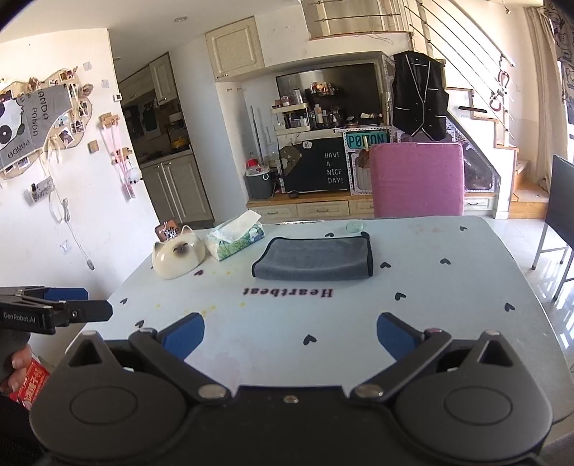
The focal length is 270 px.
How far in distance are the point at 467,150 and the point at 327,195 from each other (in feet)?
4.43

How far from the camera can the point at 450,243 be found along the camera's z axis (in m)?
0.65

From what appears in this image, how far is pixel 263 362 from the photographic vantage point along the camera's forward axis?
461mm

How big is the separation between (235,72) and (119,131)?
3.922 ft

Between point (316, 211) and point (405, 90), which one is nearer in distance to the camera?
point (405, 90)

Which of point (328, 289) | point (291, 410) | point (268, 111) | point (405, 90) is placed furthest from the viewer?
point (268, 111)

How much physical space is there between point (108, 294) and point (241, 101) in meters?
2.18

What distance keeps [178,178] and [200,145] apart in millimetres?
497

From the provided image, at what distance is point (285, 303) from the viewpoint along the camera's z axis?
0.59 m

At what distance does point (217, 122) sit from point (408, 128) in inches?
65.22

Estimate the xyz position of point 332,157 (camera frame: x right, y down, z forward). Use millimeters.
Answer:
(343, -793, 2218)

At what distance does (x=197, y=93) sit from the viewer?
204.4 cm

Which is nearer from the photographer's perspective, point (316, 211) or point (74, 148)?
point (74, 148)

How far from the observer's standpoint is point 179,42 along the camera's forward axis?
172.9 cm

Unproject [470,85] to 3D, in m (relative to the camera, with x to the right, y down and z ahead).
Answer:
(1.409, -1.304, 1.471)

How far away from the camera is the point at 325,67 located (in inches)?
81.68

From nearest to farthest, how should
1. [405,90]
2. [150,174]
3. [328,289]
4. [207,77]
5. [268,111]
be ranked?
[328,289], [405,90], [207,77], [268,111], [150,174]

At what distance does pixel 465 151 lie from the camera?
1803 mm

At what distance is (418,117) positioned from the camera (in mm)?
1715

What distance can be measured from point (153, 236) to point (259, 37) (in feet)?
5.72

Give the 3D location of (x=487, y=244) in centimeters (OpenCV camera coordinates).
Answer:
(54.6, -1.2, 60.5)

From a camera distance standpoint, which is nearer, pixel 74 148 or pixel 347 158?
pixel 74 148

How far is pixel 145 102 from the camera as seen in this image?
2638mm
